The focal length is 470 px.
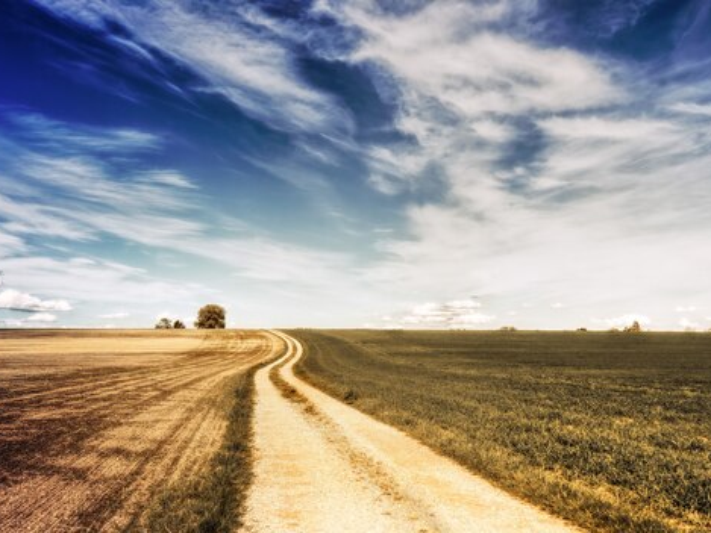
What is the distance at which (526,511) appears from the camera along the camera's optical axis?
933 centimetres

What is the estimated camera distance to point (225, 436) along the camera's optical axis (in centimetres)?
1579

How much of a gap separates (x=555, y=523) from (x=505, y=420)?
986cm

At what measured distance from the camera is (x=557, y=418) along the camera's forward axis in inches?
744

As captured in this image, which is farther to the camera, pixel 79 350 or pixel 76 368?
pixel 79 350

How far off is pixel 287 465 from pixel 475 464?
5.02 m

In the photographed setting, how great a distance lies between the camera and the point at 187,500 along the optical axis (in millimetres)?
9520

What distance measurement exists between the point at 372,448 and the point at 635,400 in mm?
17069

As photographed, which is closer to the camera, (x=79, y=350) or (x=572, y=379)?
(x=572, y=379)

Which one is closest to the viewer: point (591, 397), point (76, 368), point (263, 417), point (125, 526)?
point (125, 526)

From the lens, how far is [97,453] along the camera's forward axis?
1335 cm

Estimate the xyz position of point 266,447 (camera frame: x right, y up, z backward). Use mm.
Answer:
(-2730, -5614, -14808)

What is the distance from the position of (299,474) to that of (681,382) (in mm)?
32704

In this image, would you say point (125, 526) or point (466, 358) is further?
point (466, 358)

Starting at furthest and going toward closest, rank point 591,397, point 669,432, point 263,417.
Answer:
point 591,397, point 263,417, point 669,432

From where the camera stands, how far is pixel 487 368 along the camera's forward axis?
147 ft

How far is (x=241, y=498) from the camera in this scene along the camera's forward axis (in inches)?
399

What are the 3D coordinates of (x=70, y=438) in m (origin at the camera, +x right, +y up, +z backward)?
(-8.80, -5.36, -15.23)

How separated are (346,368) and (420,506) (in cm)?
3494

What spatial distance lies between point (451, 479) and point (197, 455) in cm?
692

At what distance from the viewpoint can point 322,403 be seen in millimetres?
24189

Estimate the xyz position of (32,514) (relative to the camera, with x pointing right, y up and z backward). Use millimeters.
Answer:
(-5905, -4564, -9053)

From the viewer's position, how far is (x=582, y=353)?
65.8 meters
